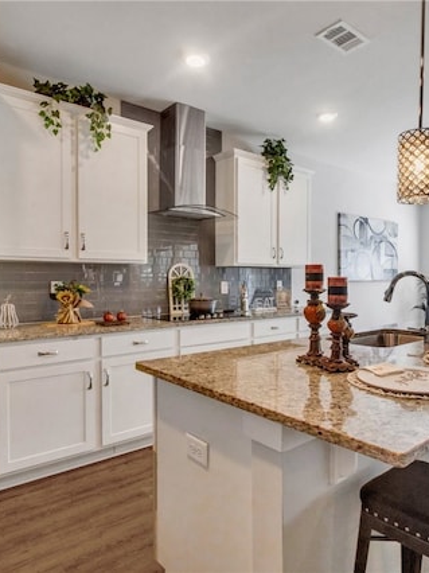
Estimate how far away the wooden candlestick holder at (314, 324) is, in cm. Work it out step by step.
Endpoints: (318, 291), (309, 365)
Physical size ≈ 28.0 cm
Size in pixels = √((318 - 309)² + (365 - 291)²) = 75 px
Focal length ≈ 420 px
Distance from the camera = focal length · physical size / size in pixels = 420 · 28.0 / 75 = 156.8 cm
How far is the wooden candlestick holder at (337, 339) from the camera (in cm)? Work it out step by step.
Endpoints: (339, 307), (339, 372)
Physical size ≈ 24.0 cm
Size in pixels = 372 - 307 = 65 px
Distance from the camera = focal length · physical size / size in pixels = 420 · 24.0 / 65 = 155.1 cm
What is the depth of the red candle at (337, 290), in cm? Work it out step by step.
Endpoints: (338, 276), (338, 307)
Physical size ≈ 11.1 cm
Size in pixels = 307 - 276 = 31 px
Distance from the camera = focal length · physical size / size in pixels = 420 · 11.1 / 31 = 150.4 cm
